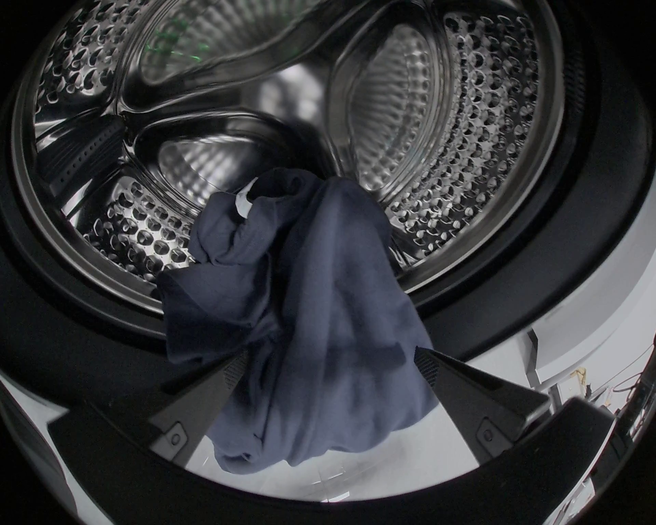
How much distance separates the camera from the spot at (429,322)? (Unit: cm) The spot at (429,322) sits about 13.6cm away.
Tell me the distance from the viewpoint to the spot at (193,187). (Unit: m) 0.219m from the camera.
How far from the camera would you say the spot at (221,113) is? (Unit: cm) Looks like 15.8cm.
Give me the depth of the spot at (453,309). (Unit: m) I'd estimate 0.126m.
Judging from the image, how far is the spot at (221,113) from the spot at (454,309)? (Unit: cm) My estimate is 32.7cm.
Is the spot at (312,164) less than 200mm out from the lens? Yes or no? No.
